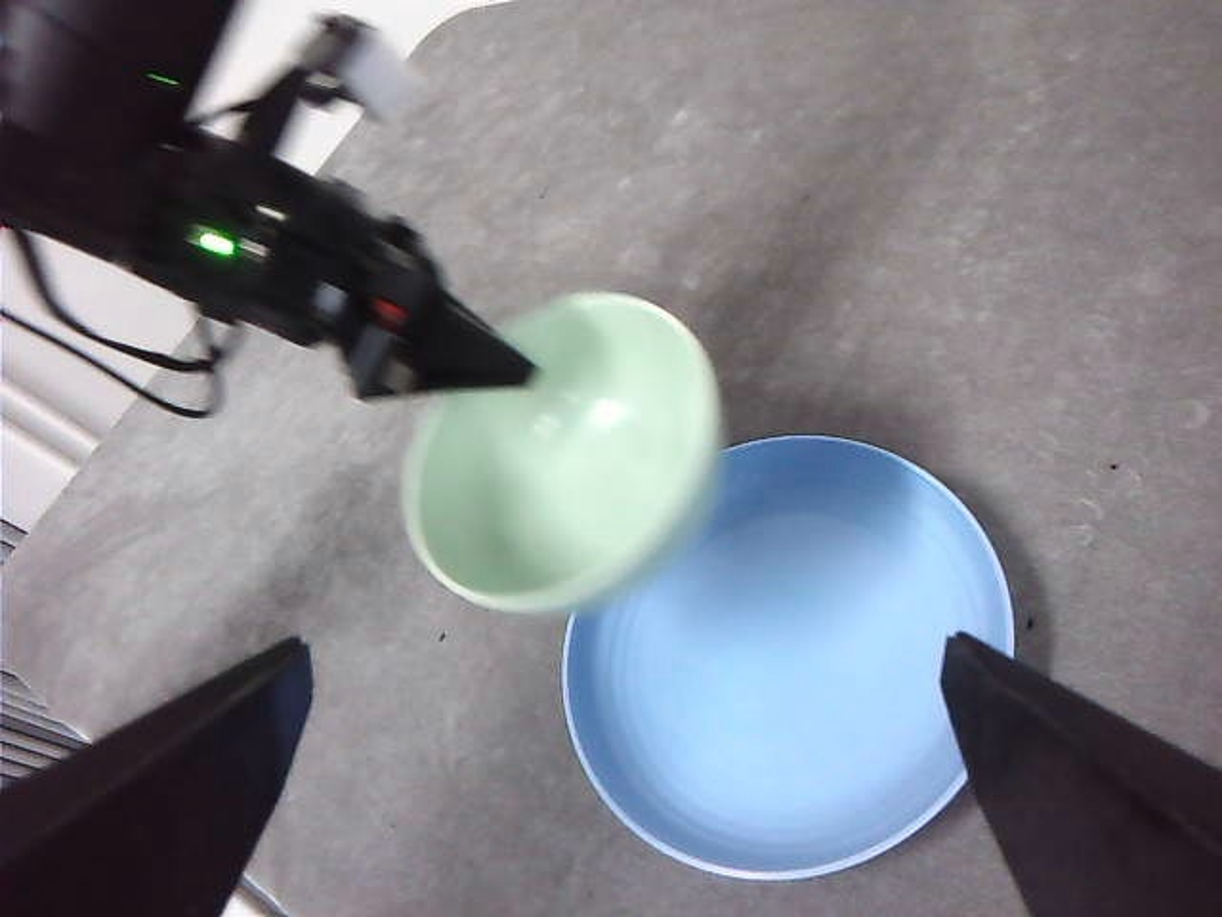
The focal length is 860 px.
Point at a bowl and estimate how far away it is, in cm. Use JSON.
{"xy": [564, 449], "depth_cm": 40.6}
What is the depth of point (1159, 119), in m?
0.466
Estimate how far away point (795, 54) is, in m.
0.649
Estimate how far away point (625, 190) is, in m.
0.649
